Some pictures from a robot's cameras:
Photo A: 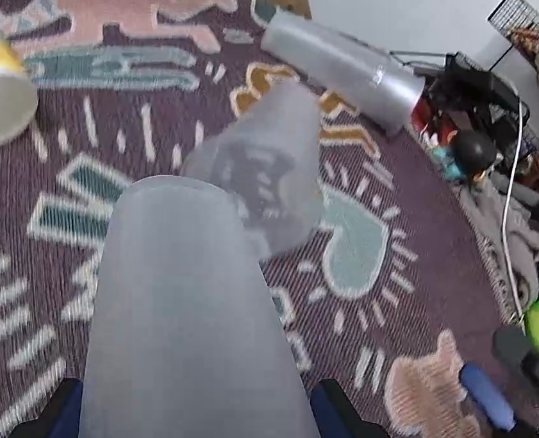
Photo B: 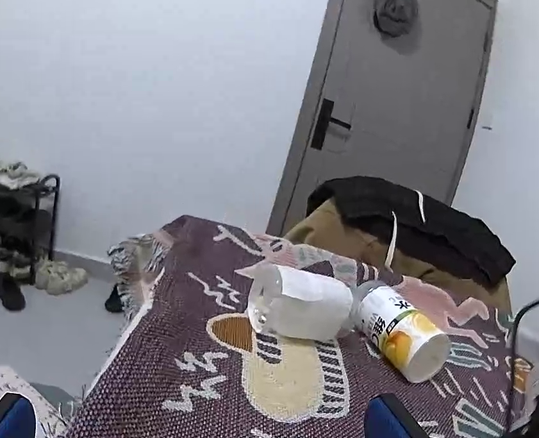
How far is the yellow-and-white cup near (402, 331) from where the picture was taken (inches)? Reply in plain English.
Approximately 15 in.
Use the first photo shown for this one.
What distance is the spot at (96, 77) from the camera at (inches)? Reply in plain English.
The spot at (96, 77) sits about 12 in away.
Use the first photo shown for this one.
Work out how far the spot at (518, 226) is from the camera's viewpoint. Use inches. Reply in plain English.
Looks like 18 in.
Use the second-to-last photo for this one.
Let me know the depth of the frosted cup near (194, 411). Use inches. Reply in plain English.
Depth: 3 in.
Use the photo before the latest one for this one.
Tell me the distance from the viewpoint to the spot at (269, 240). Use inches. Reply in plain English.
Close to 11 in.
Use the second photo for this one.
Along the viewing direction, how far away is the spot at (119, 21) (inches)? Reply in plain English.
Around 62 in.
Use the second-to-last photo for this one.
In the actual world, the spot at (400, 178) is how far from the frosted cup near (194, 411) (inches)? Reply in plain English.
Looks like 16 in.
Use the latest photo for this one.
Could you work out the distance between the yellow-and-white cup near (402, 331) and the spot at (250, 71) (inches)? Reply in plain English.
Looks like 61 in.
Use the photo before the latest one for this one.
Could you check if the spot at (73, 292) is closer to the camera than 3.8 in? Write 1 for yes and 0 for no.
0
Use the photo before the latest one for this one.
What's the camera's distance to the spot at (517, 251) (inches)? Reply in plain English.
Maybe 17 in.
